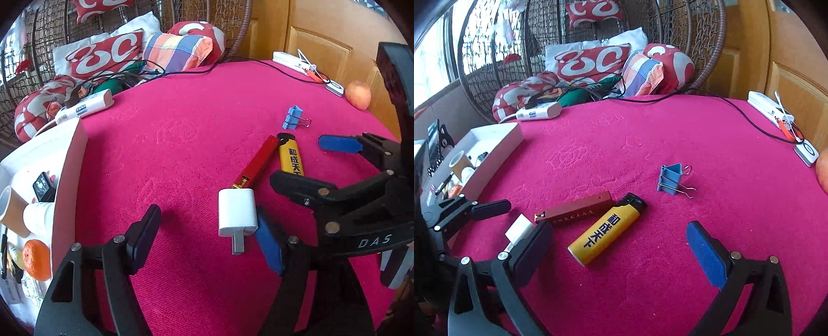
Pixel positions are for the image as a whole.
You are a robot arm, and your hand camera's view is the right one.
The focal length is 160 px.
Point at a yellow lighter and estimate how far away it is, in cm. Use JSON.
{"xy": [607, 229], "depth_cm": 12.7}
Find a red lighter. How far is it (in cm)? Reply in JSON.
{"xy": [575, 210], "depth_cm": 13.9}
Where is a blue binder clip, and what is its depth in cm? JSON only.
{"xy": [670, 180], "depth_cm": 14.5}
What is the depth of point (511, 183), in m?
0.198
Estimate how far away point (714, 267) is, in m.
0.065
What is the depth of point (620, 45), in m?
0.605
